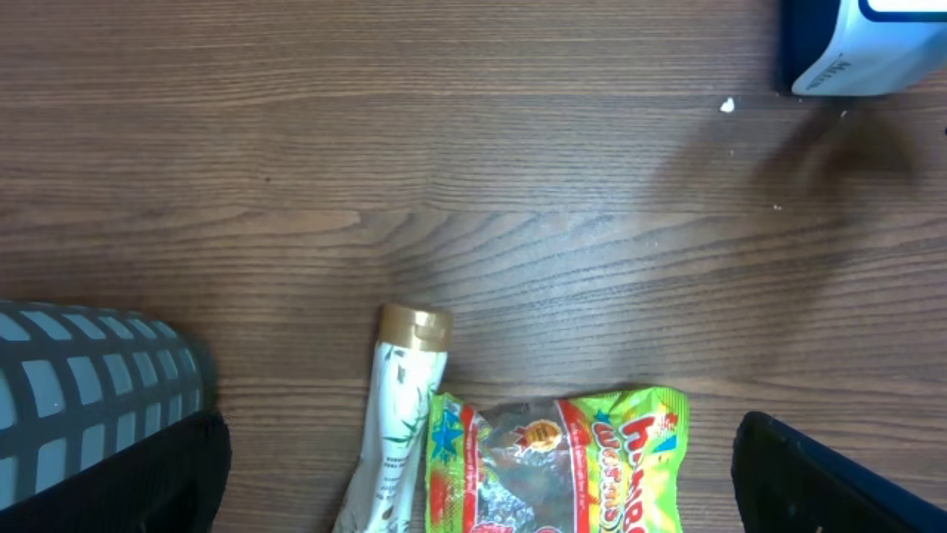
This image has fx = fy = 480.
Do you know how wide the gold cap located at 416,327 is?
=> approximately 2.7 cm
